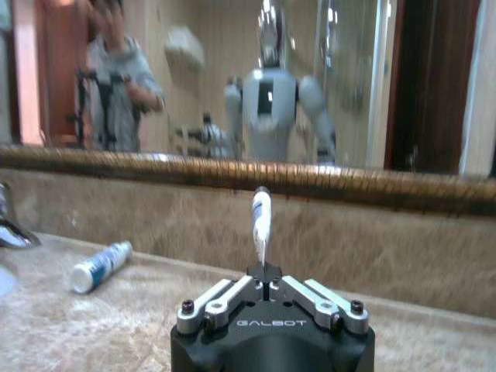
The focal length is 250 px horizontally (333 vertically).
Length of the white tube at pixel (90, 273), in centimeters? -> It's about 13.4 centimeters long.
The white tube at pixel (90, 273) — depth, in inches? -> Somewhere near 16.9 inches.
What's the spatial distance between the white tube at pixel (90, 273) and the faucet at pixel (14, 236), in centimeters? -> Best guess: 31.7 centimeters.
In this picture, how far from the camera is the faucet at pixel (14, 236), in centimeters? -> That's 58.4 centimeters.
